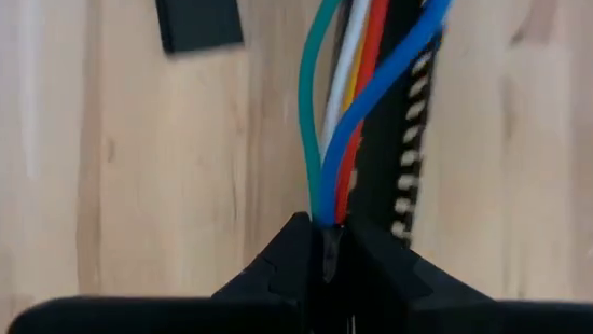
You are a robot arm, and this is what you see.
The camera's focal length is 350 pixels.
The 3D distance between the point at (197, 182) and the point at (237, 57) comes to 3.3 inches.
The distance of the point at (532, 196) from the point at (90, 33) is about 12.2 inches.
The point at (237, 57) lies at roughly 8.8 inches from the camera.
